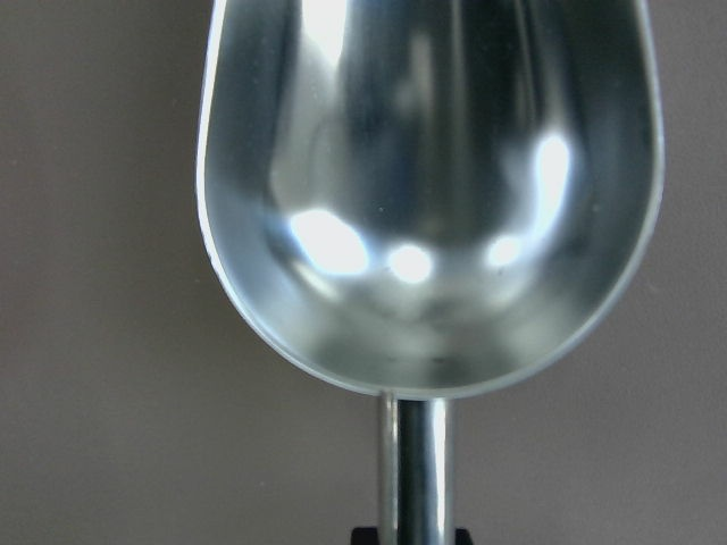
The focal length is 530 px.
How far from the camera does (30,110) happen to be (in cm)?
18.7

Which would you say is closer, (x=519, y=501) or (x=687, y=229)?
(x=687, y=229)

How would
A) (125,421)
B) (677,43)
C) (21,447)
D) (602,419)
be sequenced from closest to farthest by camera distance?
(677,43)
(602,419)
(125,421)
(21,447)

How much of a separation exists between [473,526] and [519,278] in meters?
0.100

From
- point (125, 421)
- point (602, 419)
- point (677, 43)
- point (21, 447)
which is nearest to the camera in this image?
point (677, 43)

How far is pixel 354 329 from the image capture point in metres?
0.137

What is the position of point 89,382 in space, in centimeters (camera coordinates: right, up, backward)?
(-11.3, -4.6, -21.5)

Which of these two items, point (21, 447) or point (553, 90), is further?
point (21, 447)

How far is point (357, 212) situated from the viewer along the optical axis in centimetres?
14.6

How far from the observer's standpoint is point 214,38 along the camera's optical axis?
5.37 inches

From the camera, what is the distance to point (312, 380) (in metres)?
0.187

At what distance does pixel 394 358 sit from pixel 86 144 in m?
0.136

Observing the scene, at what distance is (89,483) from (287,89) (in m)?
0.196

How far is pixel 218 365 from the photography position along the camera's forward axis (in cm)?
19.6

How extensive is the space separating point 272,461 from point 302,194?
0.111 meters

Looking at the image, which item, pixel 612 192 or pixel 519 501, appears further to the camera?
pixel 519 501

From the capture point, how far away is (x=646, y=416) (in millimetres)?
159

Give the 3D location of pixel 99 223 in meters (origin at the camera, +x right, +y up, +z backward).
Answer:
(-0.097, 0.018, -0.193)

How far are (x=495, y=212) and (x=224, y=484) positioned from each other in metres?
0.153

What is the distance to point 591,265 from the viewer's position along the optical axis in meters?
0.138

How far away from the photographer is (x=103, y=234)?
193mm

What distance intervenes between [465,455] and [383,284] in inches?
2.97

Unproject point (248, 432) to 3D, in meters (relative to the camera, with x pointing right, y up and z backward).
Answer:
(-0.045, -0.062, -0.200)
